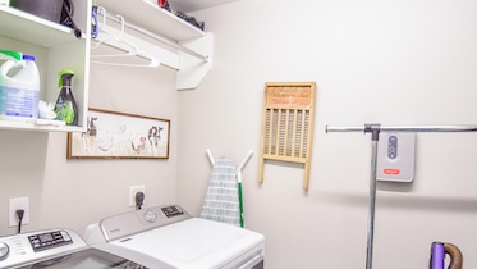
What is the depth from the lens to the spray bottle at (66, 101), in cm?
135.0
